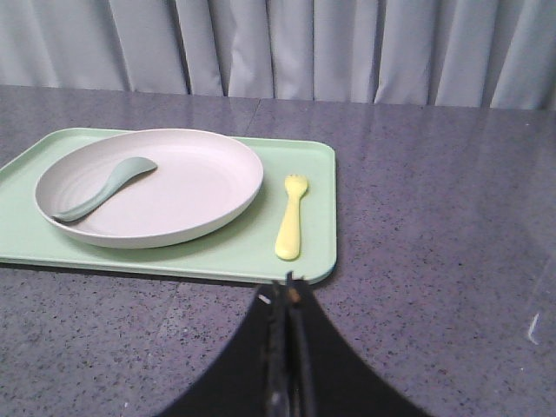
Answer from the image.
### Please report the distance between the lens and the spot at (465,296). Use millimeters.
344

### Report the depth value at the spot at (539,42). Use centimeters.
66.0

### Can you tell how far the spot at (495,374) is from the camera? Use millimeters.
284

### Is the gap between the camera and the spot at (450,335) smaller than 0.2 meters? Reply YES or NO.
NO

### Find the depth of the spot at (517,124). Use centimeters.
65.5

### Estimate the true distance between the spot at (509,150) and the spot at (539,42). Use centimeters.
21.5

